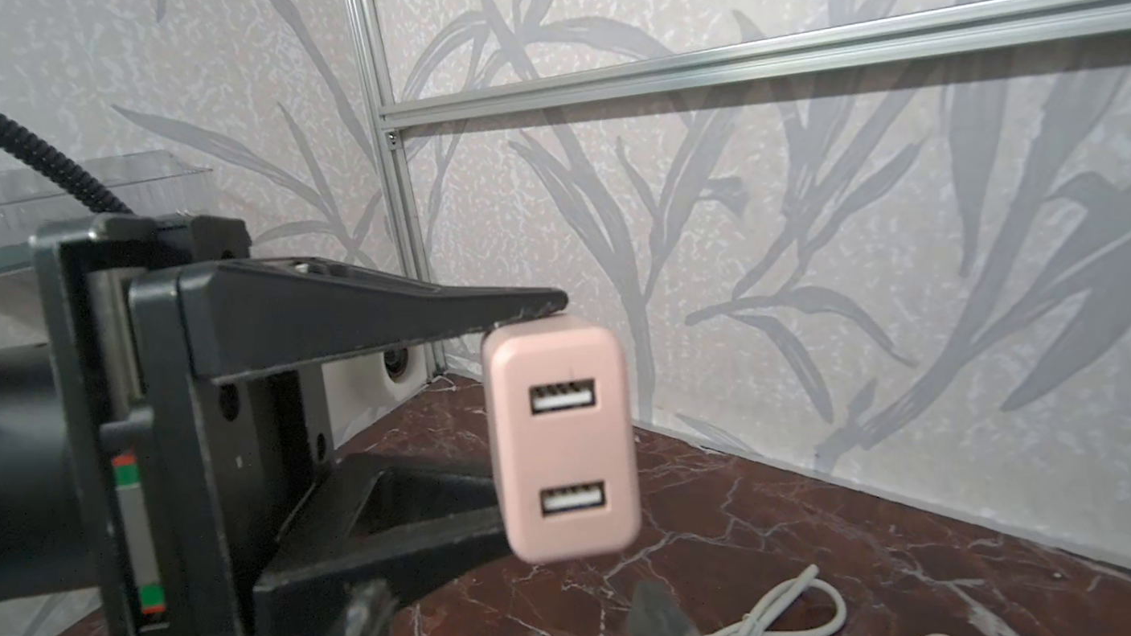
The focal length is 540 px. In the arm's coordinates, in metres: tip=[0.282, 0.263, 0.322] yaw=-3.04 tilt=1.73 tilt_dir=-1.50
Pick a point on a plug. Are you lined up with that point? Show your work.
Plug: pixel (561, 445)
Going straight down, the gripper lands: below the picture
Gap right in the picture ≈ 0.015 m
Gap up in the picture ≈ 0.013 m
Picture right, in the arm's axes = (cos(yaw), sin(yaw)) = (cos(-3.04), sin(-3.04)) = (-0.995, -0.101)
Picture up, in the arm's axes = (-sin(yaw), cos(yaw)) = (0.101, -0.995)
Move = gap right * picture right + gap up * picture up = 0.015 * (-0.995, -0.101) + 0.013 * (0.101, -0.995) = (-0.014, -0.014) m
New position = tip + move = (0.282, 0.263) + (-0.014, -0.014) = (0.268, 0.249) m
Length of the move = sqrt((-0.014)^2 + (-0.014)^2) = 0.01980 m
Lined up (within 0.02 m)? 0.01980 < 0.02, so yes
